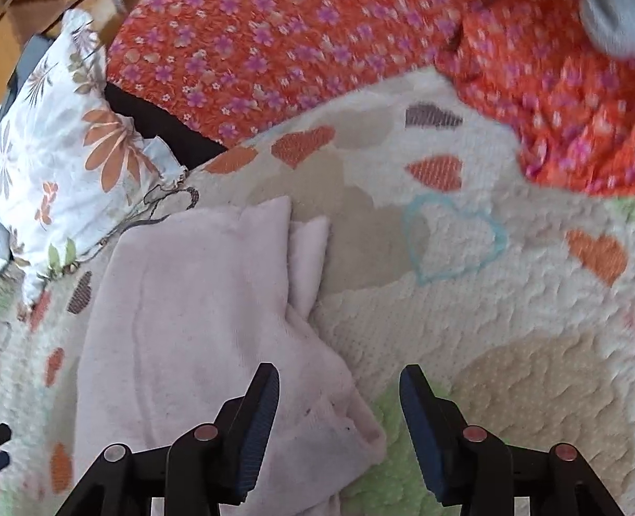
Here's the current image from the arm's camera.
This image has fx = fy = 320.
The estimated depth of the point at x=442, y=510 from the camera is 0.12m.
For the point at x=597, y=325 versus the point at x=72, y=252, the deeper object is the point at x=72, y=252.
The distance between the camera and the point at x=374, y=268 comes out to 0.25m.
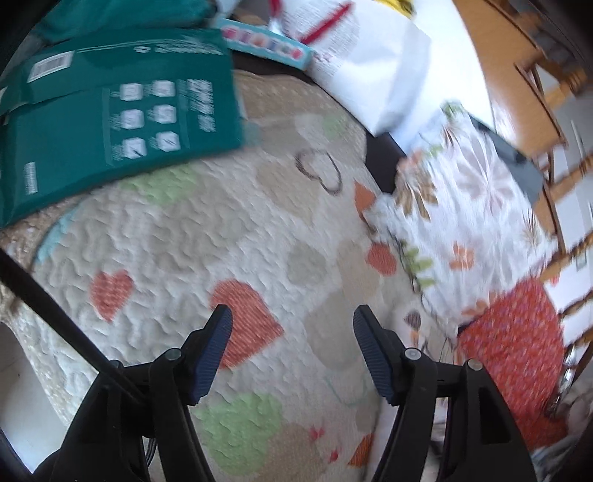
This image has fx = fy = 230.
The estimated depth of the point at x=149, y=228 from the camera is 0.19m.
For the point at x=162, y=299 versus the point at x=432, y=160, the deeper object is the point at x=432, y=160.
The distance between the camera and the point at x=328, y=309 comes out to 0.30m.
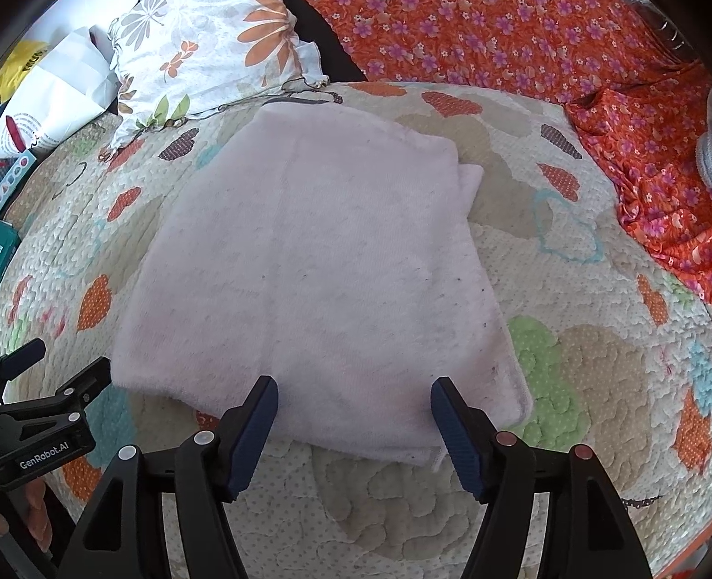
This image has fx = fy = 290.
The estimated depth of the point at x=280, y=440 from the camera is 0.13m.
For the point at x=338, y=68 versus the point at x=418, y=232, the deeper object is the point at x=338, y=68.
The distance between the camera and the point at x=347, y=364 comes out to 0.13m.
